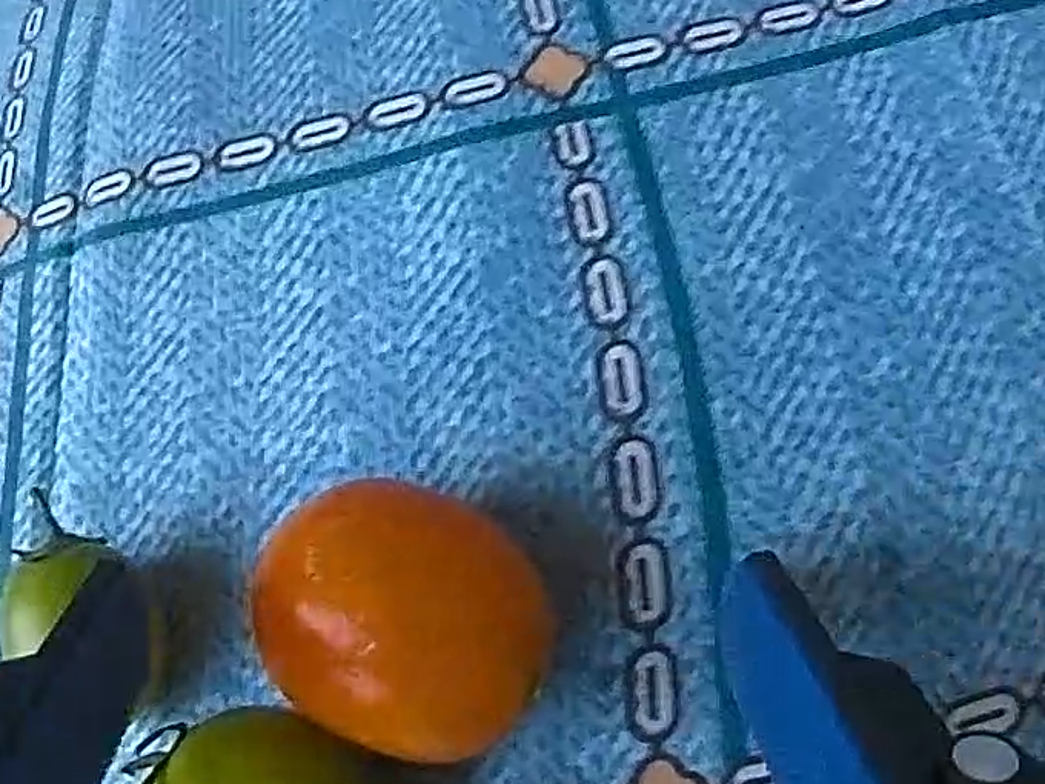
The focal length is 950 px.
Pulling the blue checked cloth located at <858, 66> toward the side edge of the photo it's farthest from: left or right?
left
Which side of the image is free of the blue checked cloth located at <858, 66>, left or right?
left
